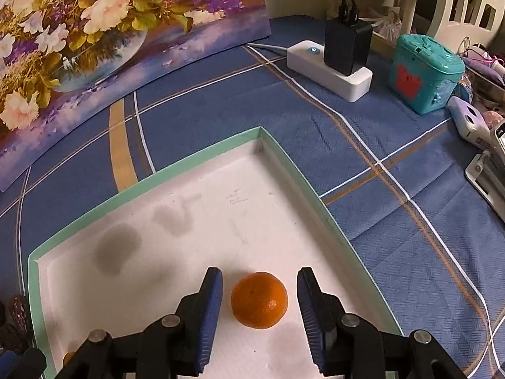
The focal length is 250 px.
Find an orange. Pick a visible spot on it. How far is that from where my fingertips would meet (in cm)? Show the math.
Where the fingertips would meet: at (259, 279), depth ~ 12.9 cm
Orange: at (259, 299), depth ~ 14.8 cm
Forward = object depth - fingertip depth = 14.8 - 12.9 = 1.9 cm
Right of the fingertips ~ 0.0 cm
Down from the fingertips ~ 1.8 cm
Straight-line distance = sqrt(forward**2 + right**2 + down**2) = sqrt(1.9**2 + 0.0**2 + 1.8**2) = 2.6 cm
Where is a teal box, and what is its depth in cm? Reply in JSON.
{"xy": [425, 70], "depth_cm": 19.9}
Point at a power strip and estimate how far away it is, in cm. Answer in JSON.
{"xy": [306, 54], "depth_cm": 27.3}
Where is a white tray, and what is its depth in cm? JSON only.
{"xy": [235, 207], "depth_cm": 21.4}
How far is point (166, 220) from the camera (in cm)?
21.5
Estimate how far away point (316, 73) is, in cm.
27.4
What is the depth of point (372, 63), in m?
0.305
